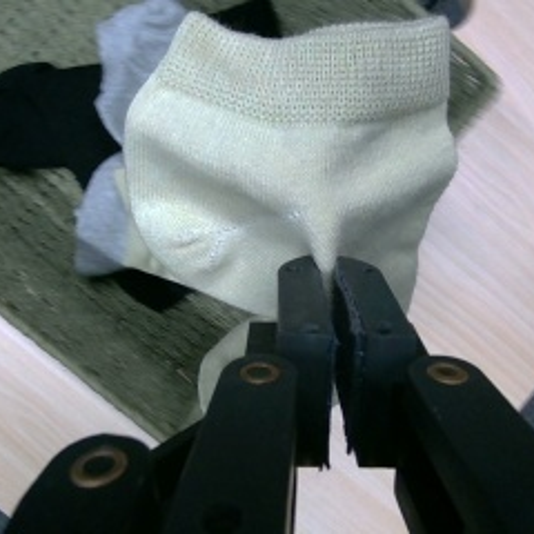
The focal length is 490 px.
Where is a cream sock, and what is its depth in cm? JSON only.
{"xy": [290, 152], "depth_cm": 10.9}
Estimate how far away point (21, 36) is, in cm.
35.3
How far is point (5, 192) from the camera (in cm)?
35.5
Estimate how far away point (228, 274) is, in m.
0.139
